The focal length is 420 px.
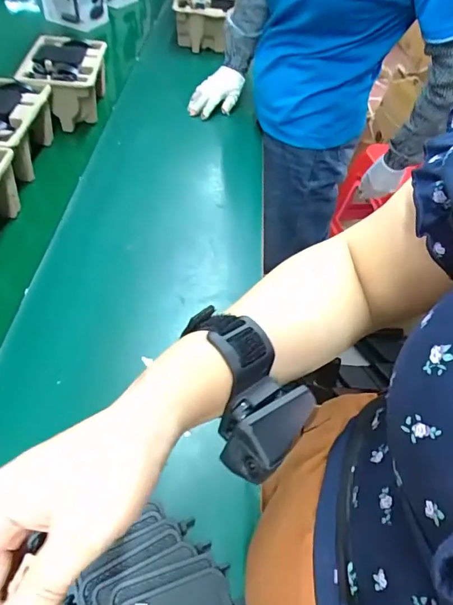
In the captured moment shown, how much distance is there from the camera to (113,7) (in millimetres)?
1566

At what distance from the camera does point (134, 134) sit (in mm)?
984

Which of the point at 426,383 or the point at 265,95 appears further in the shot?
the point at 265,95

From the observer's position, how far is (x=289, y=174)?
94.5 cm

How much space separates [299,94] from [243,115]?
0.237m

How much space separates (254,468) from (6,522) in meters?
0.118

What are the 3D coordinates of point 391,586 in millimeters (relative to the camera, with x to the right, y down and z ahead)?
(84, 144, 215)

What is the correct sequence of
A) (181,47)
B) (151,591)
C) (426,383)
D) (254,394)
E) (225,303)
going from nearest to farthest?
(426,383) → (254,394) → (151,591) → (225,303) → (181,47)

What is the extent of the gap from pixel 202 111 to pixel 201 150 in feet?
0.524

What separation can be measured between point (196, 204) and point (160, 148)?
0.234 meters

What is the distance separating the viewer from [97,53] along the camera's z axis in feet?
3.279

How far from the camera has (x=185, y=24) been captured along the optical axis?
4.264ft

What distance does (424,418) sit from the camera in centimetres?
17.0

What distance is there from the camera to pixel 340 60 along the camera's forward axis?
78.7 centimetres

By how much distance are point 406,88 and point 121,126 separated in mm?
1236

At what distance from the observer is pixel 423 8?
642 mm

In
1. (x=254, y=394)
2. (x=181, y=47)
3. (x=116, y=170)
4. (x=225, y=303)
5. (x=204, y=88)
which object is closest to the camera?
(x=254, y=394)

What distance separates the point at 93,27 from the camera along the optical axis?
1450 mm

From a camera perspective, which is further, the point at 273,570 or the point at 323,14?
the point at 323,14

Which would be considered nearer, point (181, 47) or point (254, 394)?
point (254, 394)

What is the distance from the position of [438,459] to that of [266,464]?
88 mm

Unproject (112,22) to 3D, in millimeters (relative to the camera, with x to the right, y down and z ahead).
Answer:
(-421, -1032, 1560)

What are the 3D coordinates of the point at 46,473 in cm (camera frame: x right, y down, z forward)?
(-8.3, 7.9, 19.6)
